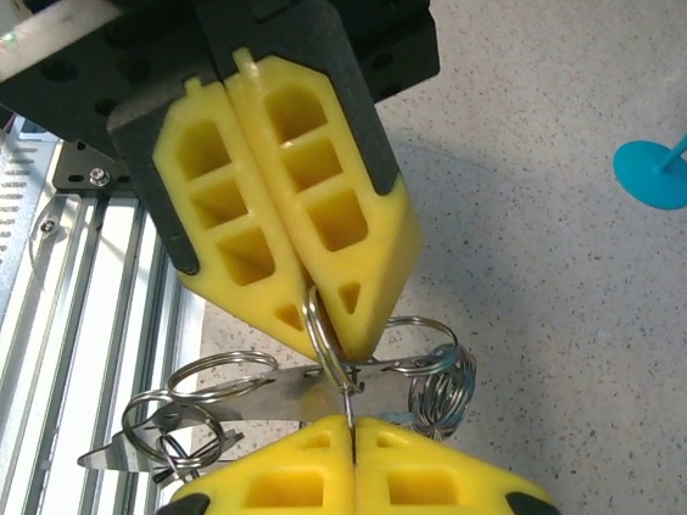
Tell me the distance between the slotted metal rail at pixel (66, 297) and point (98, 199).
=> 82 mm
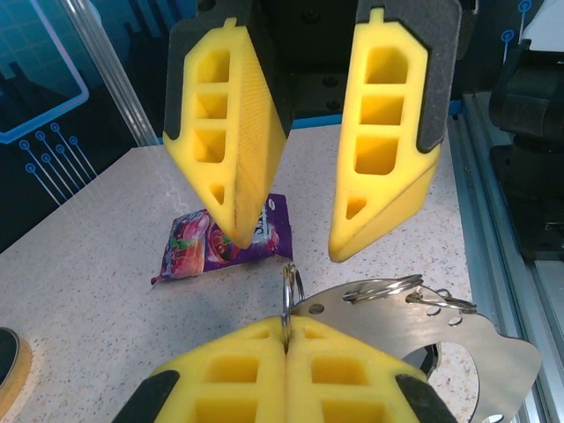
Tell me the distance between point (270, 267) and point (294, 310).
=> 291 mm
